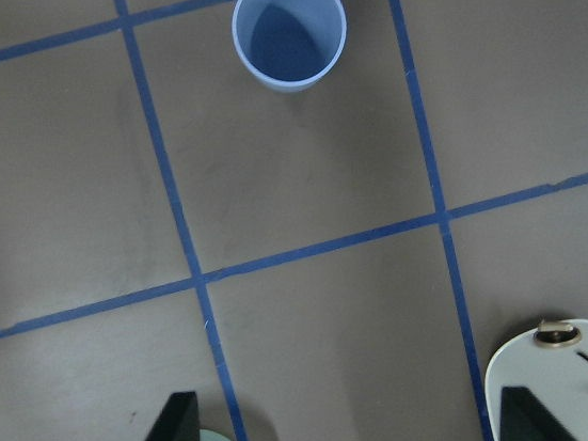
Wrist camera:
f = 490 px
Depth of the spot at (84, 332) from the viewer?
Options: 0.47 metres | 0.97 metres | 0.23 metres
Answer: 0.47 metres
Give me the depth of the spot at (538, 214).
Options: 0.46 metres | 0.98 metres | 0.10 metres | 0.22 metres
Answer: 0.46 metres
Distance of the spot at (239, 25) from the lens?
Options: 0.36 metres | 0.17 metres | 0.78 metres | 0.08 metres
Answer: 0.36 metres
How far does the spot at (566, 408) lie from the point of view of this shot?
Options: 0.32 metres | 0.22 metres | 0.47 metres | 0.15 metres
Answer: 0.47 metres
Under 0.6 metres from the camera, the spot at (204, 332)?
Options: Yes | No
Answer: Yes
What distance is the spot at (50, 120) from the camera at?
Options: 0.95 metres | 2.02 metres | 0.45 metres
Answer: 0.45 metres
How far does the spot at (545, 393) lie from the point of view of this shot?
Options: 0.47 metres | 0.17 metres | 0.28 metres | 0.10 metres
Answer: 0.47 metres
